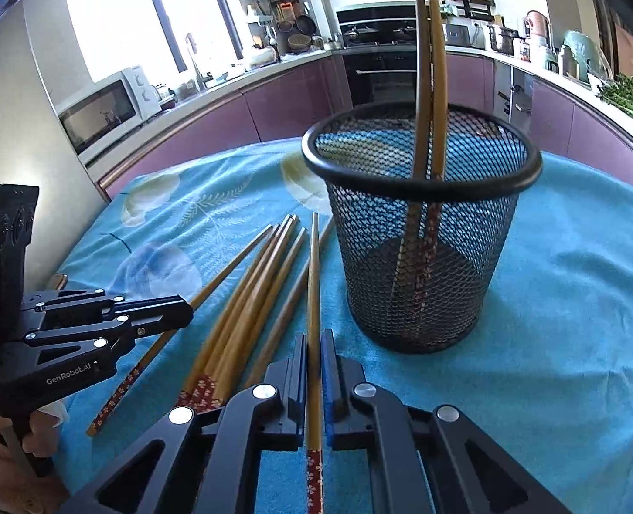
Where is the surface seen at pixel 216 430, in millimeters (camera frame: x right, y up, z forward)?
(-30, -52, 64)

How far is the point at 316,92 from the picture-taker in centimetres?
171.7

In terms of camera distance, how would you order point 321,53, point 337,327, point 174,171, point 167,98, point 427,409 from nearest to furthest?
point 427,409 < point 337,327 < point 174,171 < point 167,98 < point 321,53

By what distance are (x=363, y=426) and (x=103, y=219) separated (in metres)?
0.53

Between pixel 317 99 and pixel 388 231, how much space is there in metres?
2.05

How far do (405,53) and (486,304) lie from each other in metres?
2.35

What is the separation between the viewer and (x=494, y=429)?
86 mm

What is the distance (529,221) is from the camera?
0.17 meters

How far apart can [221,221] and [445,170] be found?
8.33 inches

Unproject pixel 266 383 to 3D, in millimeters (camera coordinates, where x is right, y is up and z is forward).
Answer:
(-18, -45, 86)

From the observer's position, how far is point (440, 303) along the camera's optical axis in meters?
0.10

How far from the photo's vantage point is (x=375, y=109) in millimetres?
118

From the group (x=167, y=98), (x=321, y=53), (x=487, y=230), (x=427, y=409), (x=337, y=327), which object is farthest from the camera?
(x=321, y=53)

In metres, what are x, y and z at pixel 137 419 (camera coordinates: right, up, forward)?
(-0.118, -0.105, 0.122)

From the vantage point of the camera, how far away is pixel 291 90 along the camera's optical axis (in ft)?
4.51

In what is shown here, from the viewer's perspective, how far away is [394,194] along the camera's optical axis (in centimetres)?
6.4

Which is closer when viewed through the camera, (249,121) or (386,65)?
(249,121)

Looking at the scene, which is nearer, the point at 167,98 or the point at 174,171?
the point at 174,171

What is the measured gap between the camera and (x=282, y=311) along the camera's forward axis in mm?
161

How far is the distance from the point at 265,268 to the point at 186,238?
0.12m

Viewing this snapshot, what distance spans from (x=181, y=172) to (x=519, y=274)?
0.43 metres

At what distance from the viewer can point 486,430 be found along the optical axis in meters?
0.09
